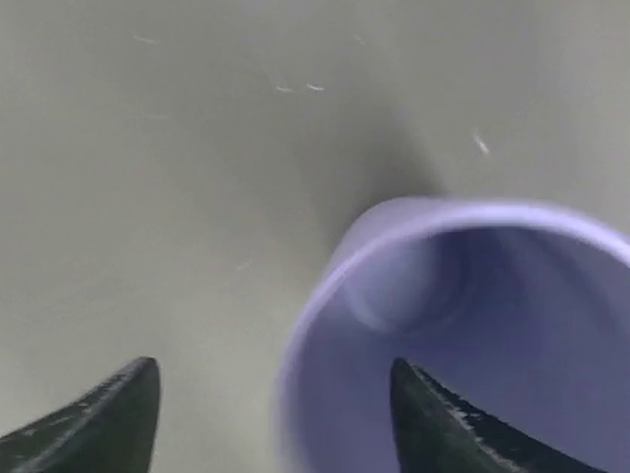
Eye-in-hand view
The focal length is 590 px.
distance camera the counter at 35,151 24.1cm.
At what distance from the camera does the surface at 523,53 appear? 23.2cm.
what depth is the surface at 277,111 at 23.7cm.
